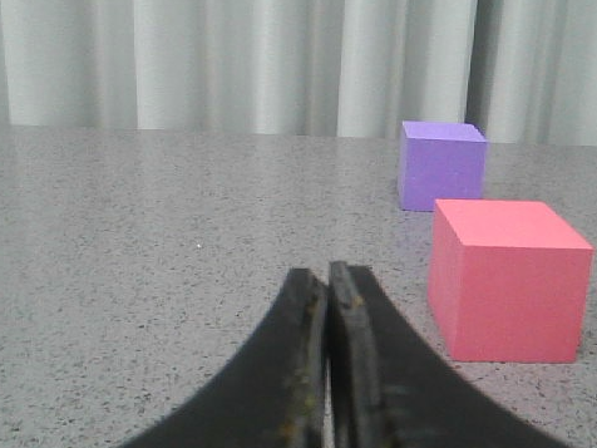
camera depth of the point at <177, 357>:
0.299 metres.
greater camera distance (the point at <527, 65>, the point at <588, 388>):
The point at <527, 65>.
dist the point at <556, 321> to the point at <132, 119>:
0.573 metres.
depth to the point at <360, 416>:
0.083 metres.
